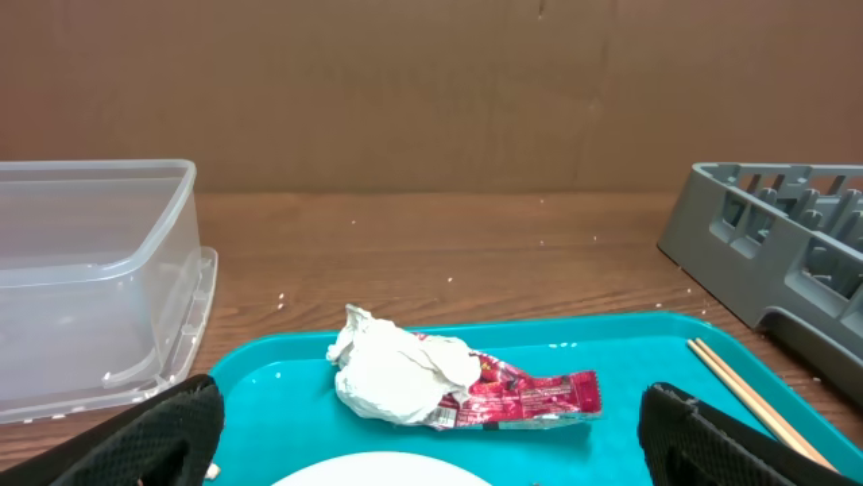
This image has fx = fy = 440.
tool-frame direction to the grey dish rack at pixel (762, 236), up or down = Down.
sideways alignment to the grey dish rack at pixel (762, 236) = 0.308 m right.
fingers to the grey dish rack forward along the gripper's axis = 0.297 m.
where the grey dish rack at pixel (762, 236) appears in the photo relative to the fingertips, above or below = Above.
